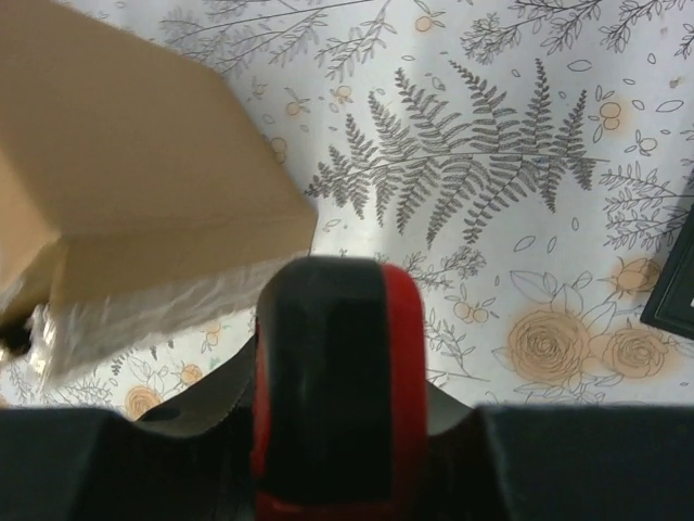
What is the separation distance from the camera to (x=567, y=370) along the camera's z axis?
0.259 metres

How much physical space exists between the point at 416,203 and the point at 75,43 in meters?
0.183

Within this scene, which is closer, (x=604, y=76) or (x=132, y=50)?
(x=132, y=50)

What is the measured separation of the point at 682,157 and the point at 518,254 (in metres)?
0.086

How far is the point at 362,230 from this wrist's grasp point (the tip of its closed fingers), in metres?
0.143

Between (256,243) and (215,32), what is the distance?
0.533ft

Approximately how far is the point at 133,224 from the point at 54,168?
0.028 m

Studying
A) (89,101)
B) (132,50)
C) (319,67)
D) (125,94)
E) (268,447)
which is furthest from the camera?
(319,67)

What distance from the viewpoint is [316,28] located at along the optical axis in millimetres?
279

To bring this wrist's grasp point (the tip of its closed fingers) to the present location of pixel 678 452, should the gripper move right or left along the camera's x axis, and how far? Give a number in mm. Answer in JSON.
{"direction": "right", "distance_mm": 33}

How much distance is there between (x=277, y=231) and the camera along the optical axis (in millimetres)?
242

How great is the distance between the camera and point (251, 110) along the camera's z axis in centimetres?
29.7

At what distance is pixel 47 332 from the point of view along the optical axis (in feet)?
0.440

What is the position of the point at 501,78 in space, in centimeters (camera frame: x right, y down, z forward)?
(8.1, -9.6, 25.2)

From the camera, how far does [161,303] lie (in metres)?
0.177

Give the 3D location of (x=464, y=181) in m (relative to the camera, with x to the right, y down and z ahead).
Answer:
(0.064, -0.043, 0.264)

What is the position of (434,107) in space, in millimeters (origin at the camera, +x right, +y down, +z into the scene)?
(48, -85, 264)

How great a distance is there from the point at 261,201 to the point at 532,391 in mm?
181

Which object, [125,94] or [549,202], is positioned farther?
[549,202]

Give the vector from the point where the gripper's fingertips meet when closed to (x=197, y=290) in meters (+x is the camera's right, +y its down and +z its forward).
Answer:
(-0.054, -0.007, 0.048)

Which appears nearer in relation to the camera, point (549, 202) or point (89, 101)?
point (89, 101)

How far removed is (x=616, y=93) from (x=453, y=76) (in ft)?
0.260

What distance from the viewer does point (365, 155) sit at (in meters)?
0.279

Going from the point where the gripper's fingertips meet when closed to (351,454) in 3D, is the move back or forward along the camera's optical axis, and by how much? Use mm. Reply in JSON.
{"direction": "back", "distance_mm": 91}

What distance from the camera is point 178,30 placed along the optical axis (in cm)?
30.7

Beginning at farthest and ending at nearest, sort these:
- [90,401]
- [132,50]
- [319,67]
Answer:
1. [90,401]
2. [319,67]
3. [132,50]

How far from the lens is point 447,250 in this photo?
10.67 inches
